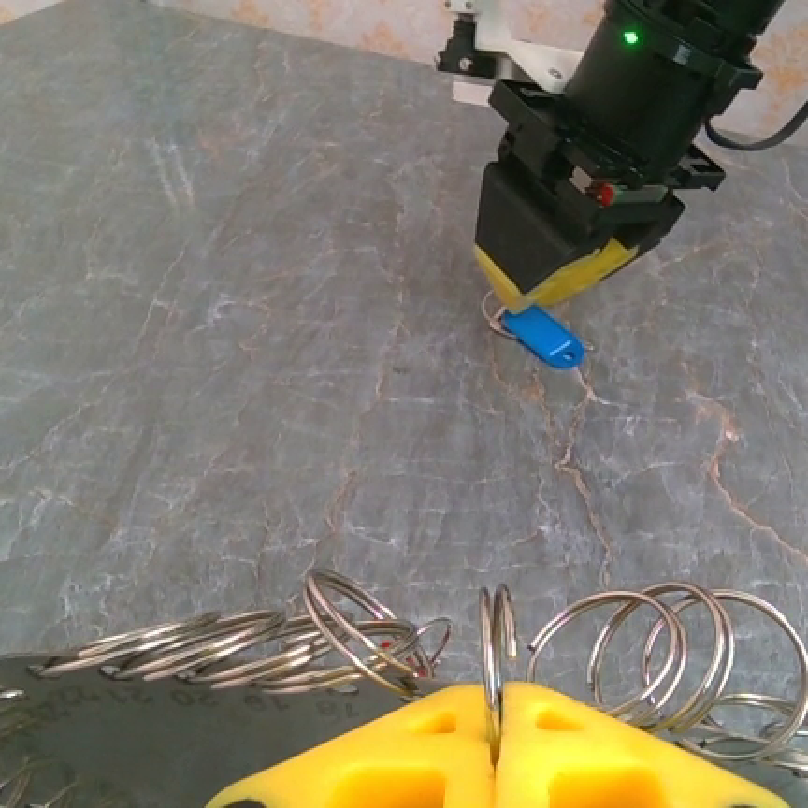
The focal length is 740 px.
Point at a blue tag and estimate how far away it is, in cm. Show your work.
Position in the image: (533, 326)
Opposite edges: (518, 315), (577, 364)
Span in pixels = √((577 - 518)² + (364 - 315)²) = 77 px
Real span ≈ 3.7 cm
Distance from the camera = focal length · real span / span in pixels = 740 · 3.7 / 77 = 35.6 cm
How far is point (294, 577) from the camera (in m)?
0.269
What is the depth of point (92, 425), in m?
0.311
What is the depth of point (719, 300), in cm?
40.7
